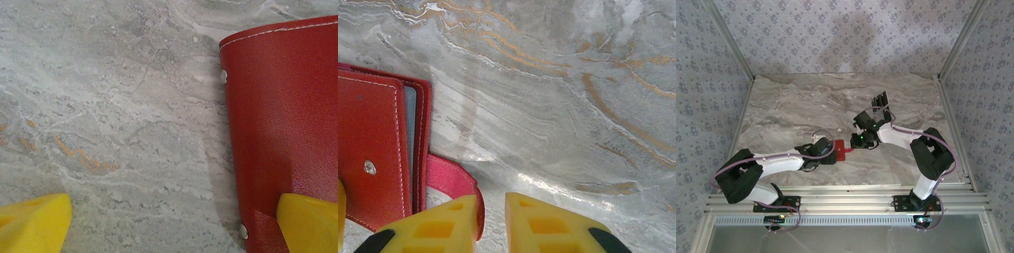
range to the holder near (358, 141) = 123 mm.
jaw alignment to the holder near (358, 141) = 71 mm to the left and 8 mm up.
